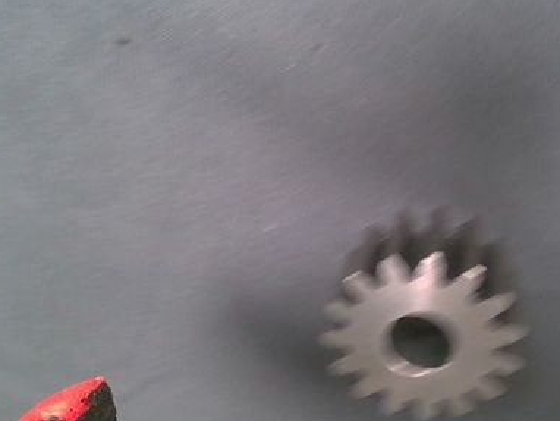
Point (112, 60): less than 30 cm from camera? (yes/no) yes
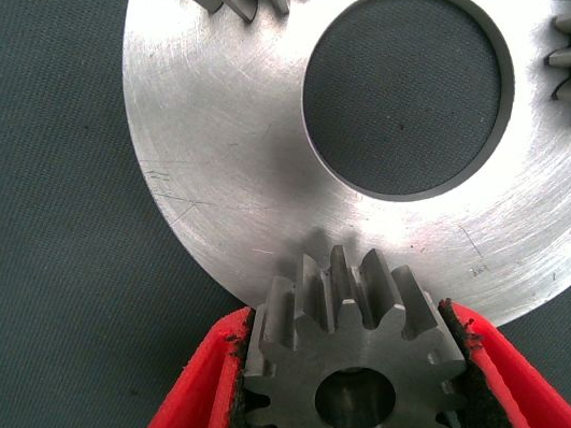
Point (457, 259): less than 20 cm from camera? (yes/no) yes
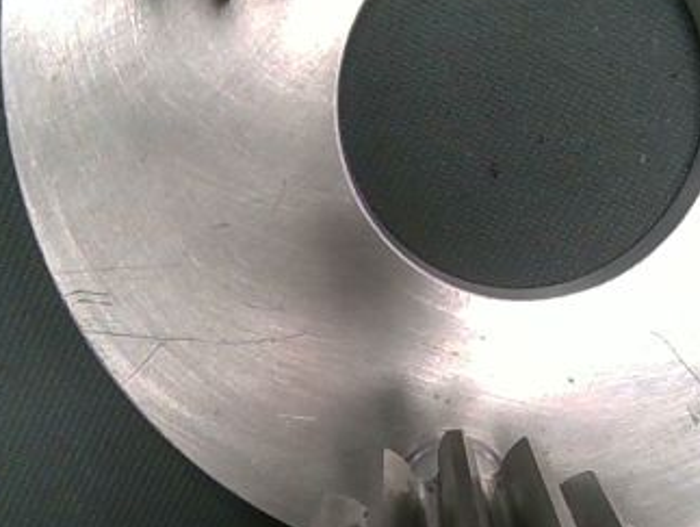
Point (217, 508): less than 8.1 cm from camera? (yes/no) no
